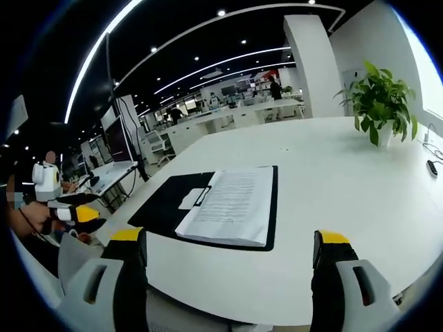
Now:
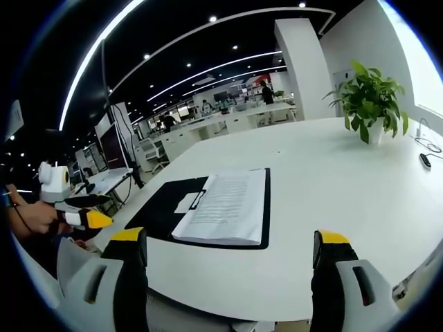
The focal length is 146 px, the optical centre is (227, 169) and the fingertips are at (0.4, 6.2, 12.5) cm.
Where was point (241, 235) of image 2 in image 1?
[246, 236]
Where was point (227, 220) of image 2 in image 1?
[232, 220]
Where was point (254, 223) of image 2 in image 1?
[260, 223]
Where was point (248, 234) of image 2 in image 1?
[254, 235]
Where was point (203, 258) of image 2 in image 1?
[206, 257]
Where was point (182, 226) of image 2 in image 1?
[186, 223]
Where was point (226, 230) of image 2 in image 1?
[231, 230]
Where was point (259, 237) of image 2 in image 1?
[264, 239]
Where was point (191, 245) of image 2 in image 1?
[195, 243]
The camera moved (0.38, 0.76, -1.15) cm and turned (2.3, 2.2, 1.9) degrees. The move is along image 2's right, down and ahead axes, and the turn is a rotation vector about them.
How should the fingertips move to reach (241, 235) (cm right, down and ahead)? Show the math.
In image 1: (246, 236)
Lens distortion: small
Corrected for the turn = (246, 236) rotated by (-2.3, -2.2, -1.9) degrees = (243, 242)
Disparity in y = 242 - 235 = 7 px, too small to triangulate
Estimated depth ~ 26.8 cm
Right of the camera ~ 2.7 cm
Down from the camera ~ 13.2 cm
Offset = (right, down, depth) - fingertips = (2.7, 13.2, 26.8) - (0.4, 6.2, 12.5) = (2.3, 7.0, 14.3) cm
Would the fingertips close on that exact spot? no
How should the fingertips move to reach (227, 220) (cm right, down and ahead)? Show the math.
In image 1: (232, 220)
Lens distortion: small
Corrected for the turn = (232, 220) rotated by (-2.3, -2.2, -1.9) degrees = (228, 227)
Disparity in y = 227 - 220 = 7 px, too small to triangulate
Estimated depth ~ 31.8 cm
Right of the camera ~ 0.0 cm
Down from the camera ~ 11.8 cm
Offset = (right, down, depth) - fingertips = (0.0, 11.8, 31.8) - (0.4, 6.2, 12.5) = (-0.4, 5.6, 19.3) cm
Would the fingertips close on that exact spot? no
